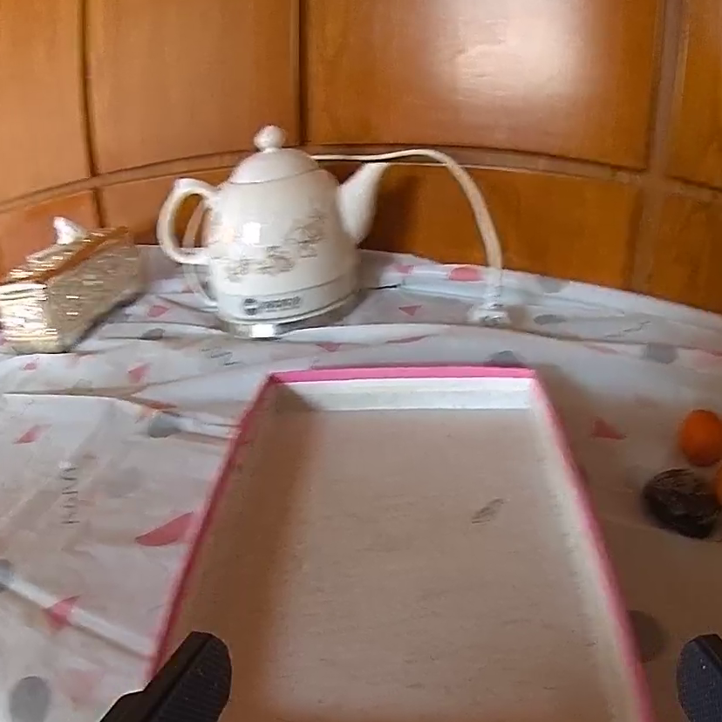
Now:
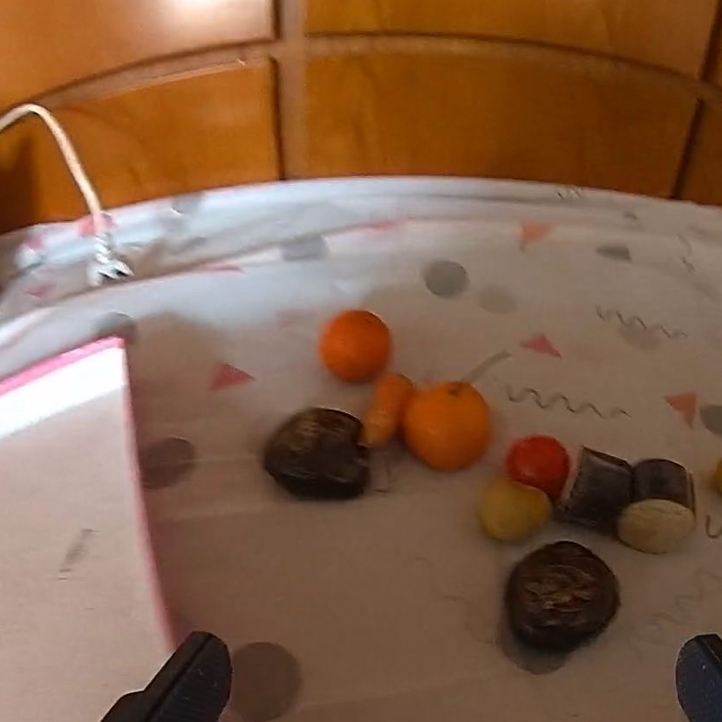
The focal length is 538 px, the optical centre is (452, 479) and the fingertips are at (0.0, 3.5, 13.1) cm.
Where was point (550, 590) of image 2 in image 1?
out of view
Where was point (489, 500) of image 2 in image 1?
out of view
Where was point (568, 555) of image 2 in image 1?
out of view
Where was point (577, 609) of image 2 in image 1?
out of view
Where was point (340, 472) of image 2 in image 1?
[704, 516]
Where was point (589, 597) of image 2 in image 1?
out of view
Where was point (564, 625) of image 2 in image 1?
out of view
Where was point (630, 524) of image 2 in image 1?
out of view
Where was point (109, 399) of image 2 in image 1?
[525, 414]
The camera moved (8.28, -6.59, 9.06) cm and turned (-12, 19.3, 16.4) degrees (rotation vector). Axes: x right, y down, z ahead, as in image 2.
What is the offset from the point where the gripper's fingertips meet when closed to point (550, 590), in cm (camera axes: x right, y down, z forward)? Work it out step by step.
Same point in image 1: out of view, so can't triangulate
Estimated depth ≈ 18.9 cm
Right of the camera = (x - centre x) · depth / focal length = (550 - 452) · 18.9 / 538 = 3.4 cm
Down from the camera = (y - centre y) · depth / focal length = (590 - 479) · 18.9 / 538 = 3.9 cm
From the fingertips = (right, down, depth) - fingertips = (3.4, 3.9, 18.9) - (0.0, 3.5, 13.1) = (3.4, 0.4, 5.8) cm
Between the fingers? no
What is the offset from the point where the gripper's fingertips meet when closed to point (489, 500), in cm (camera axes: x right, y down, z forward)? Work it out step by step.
Same point in image 1: out of view, so can't triangulate
Estimated depth ≈ 22.0 cm
Right of the camera = (x - centre x) · depth / focal length = (489 - 452) · 22.0 / 538 = 1.5 cm
Down from the camera = (y - centre y) · depth / focal length = (500 - 479) · 22.0 / 538 = 0.9 cm
From the fingertips = (right, down, depth) - fingertips = (1.5, 0.9, 22.0) - (0.0, 3.5, 13.1) = (1.5, -2.6, 8.9) cm
Between the fingers? no
